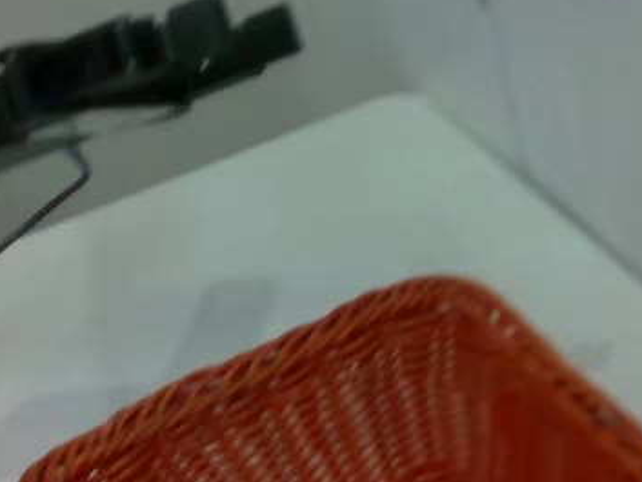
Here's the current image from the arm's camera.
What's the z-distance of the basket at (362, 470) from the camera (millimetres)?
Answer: 461 mm.
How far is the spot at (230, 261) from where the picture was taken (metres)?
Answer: 0.699 m.
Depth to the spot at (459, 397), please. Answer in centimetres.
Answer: 45.0 cm.
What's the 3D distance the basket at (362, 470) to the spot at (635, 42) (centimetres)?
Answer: 20.9 cm.
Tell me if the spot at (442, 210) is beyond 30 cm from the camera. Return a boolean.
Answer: True
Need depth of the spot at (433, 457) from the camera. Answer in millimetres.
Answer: 462 mm.
